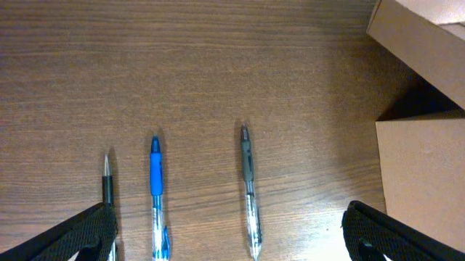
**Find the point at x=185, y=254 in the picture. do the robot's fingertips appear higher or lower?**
The robot's fingertips are higher in the picture.

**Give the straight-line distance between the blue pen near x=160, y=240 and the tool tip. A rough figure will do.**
Estimated at 17 cm.

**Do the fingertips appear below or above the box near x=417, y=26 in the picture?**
In the picture, the fingertips are below the box near x=417, y=26.

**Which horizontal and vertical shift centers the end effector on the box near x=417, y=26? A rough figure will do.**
16 cm to the right and 6 cm up, then it's aligned.

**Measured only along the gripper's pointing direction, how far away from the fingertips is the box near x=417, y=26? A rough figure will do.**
I'd say 15 cm.

